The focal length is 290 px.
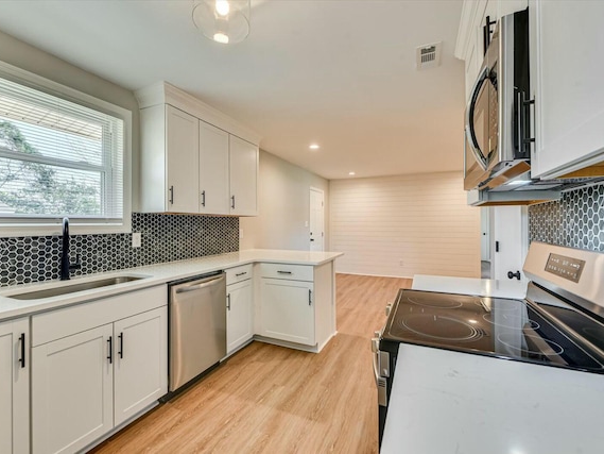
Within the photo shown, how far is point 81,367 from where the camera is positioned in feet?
4.80

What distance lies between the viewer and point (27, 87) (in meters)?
1.75

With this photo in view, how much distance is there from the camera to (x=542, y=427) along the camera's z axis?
53cm

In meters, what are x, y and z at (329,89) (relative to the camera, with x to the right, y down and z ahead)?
(0.22, -1.15, 2.44)

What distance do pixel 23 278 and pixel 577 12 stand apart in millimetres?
2590

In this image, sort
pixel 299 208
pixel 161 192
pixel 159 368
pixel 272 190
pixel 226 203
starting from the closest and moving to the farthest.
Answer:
pixel 159 368, pixel 161 192, pixel 226 203, pixel 272 190, pixel 299 208

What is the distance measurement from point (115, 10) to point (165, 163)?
1.06 m

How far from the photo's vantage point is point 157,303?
6.23 feet

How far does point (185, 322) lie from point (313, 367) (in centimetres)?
119

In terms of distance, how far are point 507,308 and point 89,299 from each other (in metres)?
2.04

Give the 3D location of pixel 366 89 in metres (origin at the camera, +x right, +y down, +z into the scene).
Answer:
(0.54, -1.15, 2.46)

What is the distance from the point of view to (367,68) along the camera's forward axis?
83.8 inches

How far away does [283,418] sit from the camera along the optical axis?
1.88 meters

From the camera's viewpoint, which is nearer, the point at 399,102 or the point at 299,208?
the point at 399,102

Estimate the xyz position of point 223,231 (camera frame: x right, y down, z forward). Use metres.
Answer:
(-0.97, 0.05, 3.54)

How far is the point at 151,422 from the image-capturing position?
180 cm

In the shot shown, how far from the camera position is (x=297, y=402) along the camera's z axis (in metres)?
2.06

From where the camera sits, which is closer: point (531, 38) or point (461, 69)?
point (531, 38)

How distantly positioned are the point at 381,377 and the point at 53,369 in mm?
1527

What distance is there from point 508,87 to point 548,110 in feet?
0.50

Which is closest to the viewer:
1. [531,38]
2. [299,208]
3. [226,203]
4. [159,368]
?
[531,38]

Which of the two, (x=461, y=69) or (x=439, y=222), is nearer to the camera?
(x=461, y=69)

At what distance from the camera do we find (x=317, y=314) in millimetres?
2828
